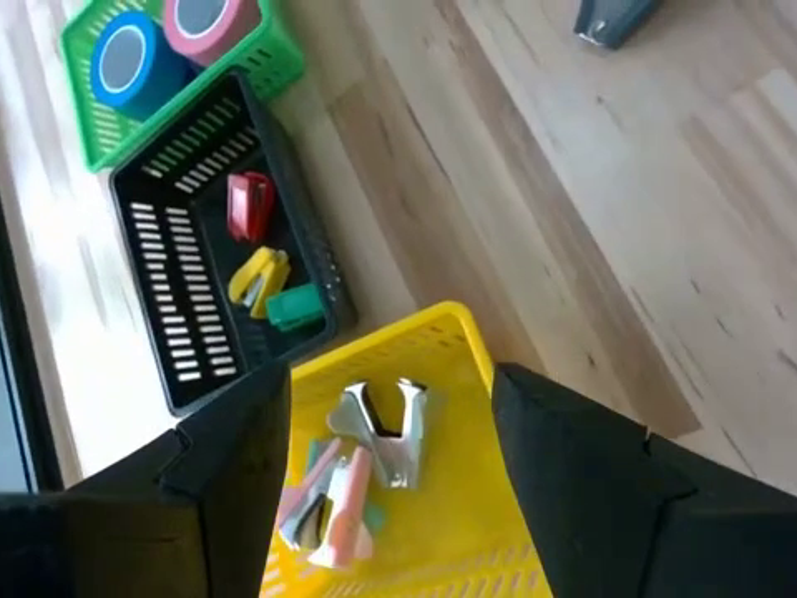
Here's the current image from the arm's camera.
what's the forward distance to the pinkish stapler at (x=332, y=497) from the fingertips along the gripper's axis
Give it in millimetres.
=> 107 mm
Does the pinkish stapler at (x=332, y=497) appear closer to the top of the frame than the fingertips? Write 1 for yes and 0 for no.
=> 0
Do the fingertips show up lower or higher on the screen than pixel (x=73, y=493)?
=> higher
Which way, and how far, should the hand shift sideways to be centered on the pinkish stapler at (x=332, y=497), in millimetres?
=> 18 mm left
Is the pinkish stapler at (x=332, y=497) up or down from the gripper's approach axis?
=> down
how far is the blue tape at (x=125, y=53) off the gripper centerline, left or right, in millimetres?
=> 149 mm left
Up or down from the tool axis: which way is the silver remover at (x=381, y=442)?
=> down
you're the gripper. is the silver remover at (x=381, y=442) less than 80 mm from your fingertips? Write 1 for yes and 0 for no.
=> 0
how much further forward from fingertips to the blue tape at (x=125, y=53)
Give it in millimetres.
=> 263 mm
